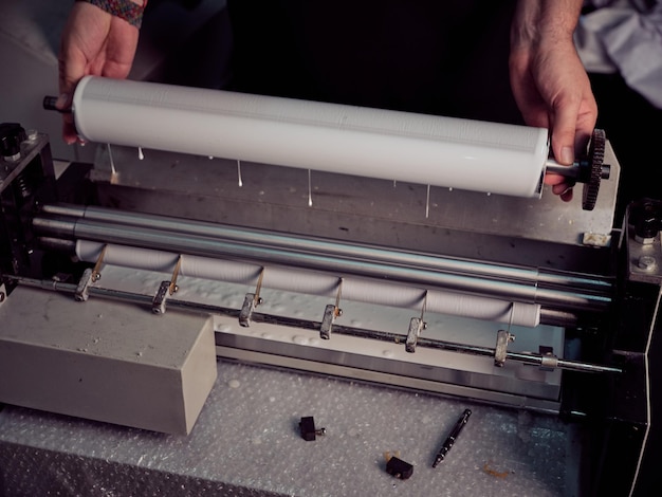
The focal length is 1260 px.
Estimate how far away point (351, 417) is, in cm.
146.8
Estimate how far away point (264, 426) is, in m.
1.457
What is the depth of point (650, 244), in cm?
134.3
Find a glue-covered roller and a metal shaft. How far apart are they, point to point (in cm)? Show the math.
Glue-covered roller: pixel (314, 135), depth ≈ 139.5 cm
Metal shaft: pixel (329, 257), depth ≈ 142.8 cm
Difference in the image plane ≈ 13.6 cm
Depth difference = 142.8 - 139.5 = 3.3 cm
Total distance = √(difference in the image plane² + depth difference²) = √(13.6² + 3.3²) = 14.0 cm
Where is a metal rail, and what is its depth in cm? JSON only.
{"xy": [315, 326], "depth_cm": 141.4}
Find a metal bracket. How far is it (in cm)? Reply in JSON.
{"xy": [416, 328], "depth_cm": 139.2}
